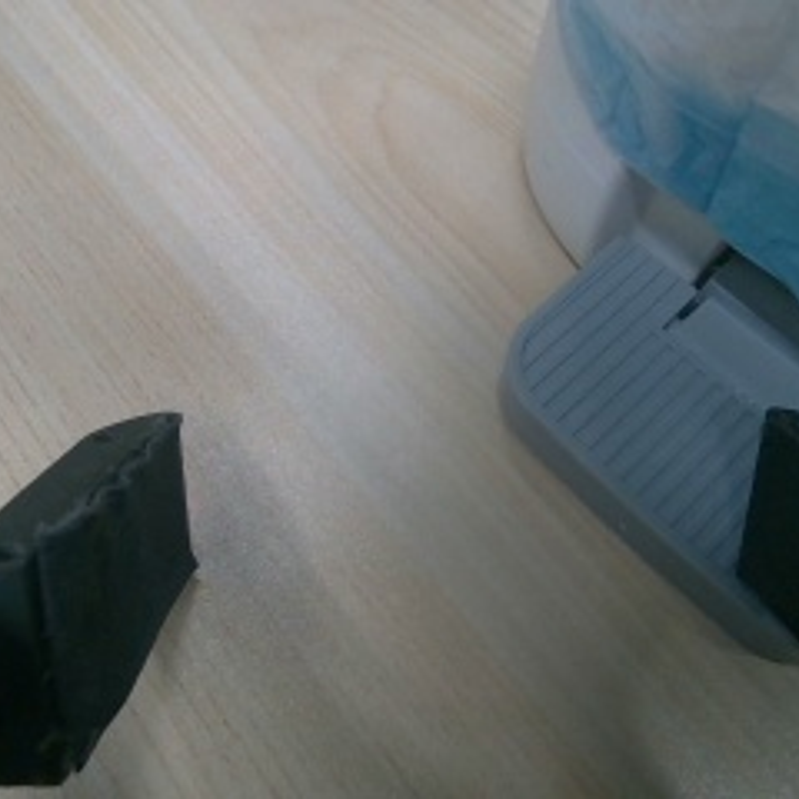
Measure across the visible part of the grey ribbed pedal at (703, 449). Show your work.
Physical size ~ 2.9 cm
Edges: (620, 533), (751, 401)
Apparent size = sqrt((751 - 620)**2 + (533 - 401)**2) = 186 px
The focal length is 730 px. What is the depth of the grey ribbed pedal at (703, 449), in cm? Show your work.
Depth = focal length * physical size / apparent size = 730 * 2.9 / 186 = 11.4 cm
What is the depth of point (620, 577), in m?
0.110
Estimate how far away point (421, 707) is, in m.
0.097
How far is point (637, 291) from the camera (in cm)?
11.6
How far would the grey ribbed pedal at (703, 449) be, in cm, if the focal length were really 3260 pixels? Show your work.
Depth = focal length * physical size / apparent size = 3260 * 2.9 / 186 = 50.8 cm
